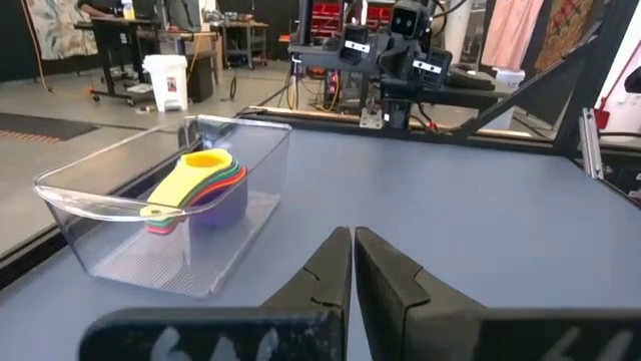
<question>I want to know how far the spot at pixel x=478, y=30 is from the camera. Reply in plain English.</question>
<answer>It's about 5.22 meters away.</answer>
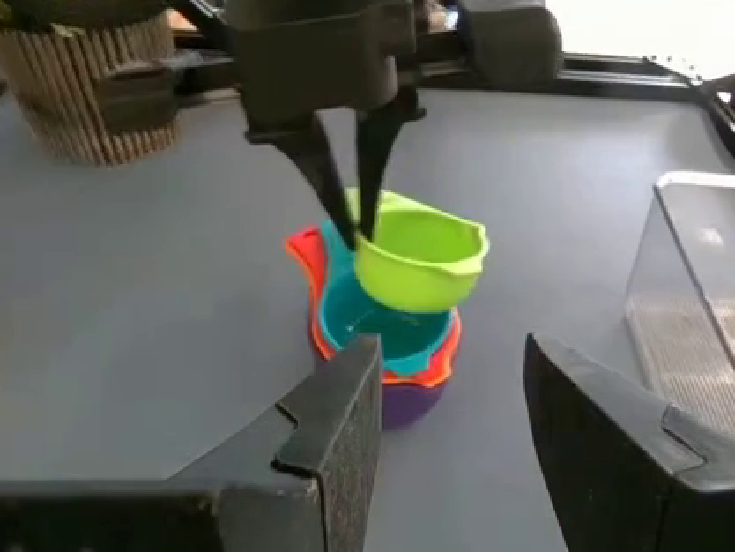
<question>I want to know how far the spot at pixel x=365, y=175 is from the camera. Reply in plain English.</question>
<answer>It's about 0.26 meters away.</answer>
